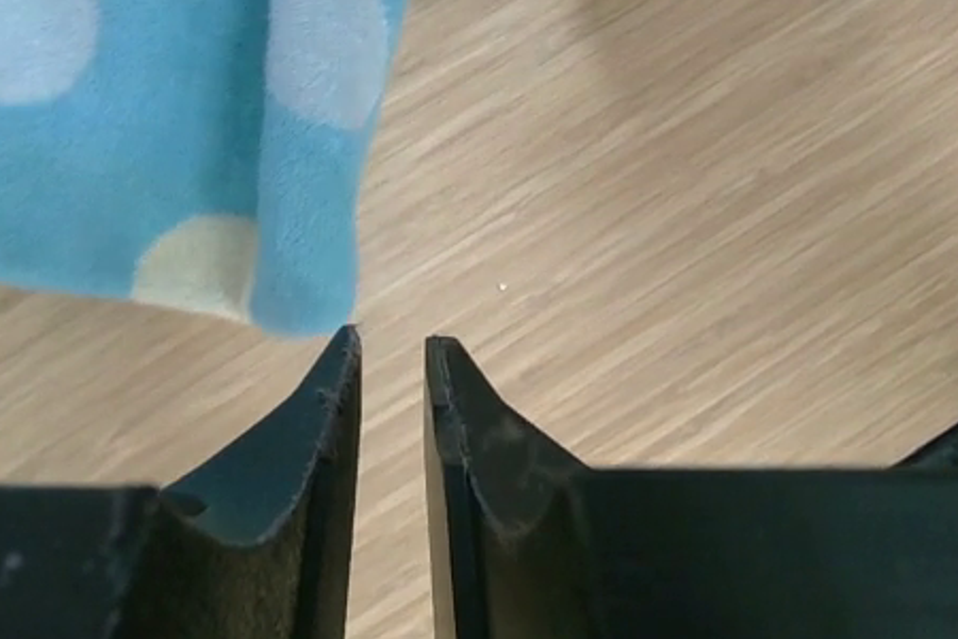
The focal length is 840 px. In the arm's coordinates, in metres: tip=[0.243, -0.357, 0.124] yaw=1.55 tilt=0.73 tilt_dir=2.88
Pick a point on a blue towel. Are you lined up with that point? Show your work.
Blue towel: pixel (67, 28)
Going straight down, the gripper lands at: (342, 270)
Error right in the image: about -0.067 m
Error up in the image: about 0.063 m
Image right, in the arm's axes = (cos(yaw), sin(yaw)) = (cos(1.55), sin(1.55)) = (0.021, 1.000)
Image up, in the arm's axes = (-sin(yaw), cos(yaw)) = (-1.000, 0.021)
Move = error right * image right + error up * image up = -0.067 * (0.021, 1.000) + 0.063 * (-1.000, 0.021) = (-0.064, -0.066) m
Target = tip + move = (0.243, -0.357) + (-0.064, -0.066) = (0.179, -0.423) m
Distance to move = sqrt((-0.064)^2 + (-0.066)^2) = 0.092 m
Lined up (within 0.02 m)? 0.092 >= 0.02, so no
